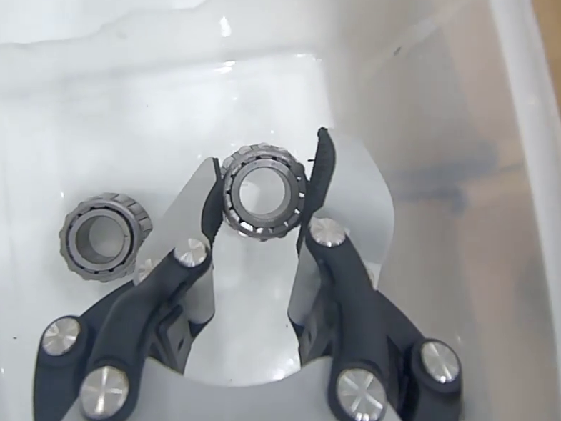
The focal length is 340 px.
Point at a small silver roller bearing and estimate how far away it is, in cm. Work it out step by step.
Pixel: (102, 234)
Edge pixels: (83, 277), (122, 194)
Size in the image = √((122 - 83)² + (277 - 194)²) = 92 px
Real size ≈ 3.7 cm
Distance = focal length × real size / size in the image = 340 × 3.7 / 92 = 13.7 cm
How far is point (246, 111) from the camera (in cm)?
16.8
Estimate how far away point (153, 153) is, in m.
0.163
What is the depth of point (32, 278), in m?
0.152
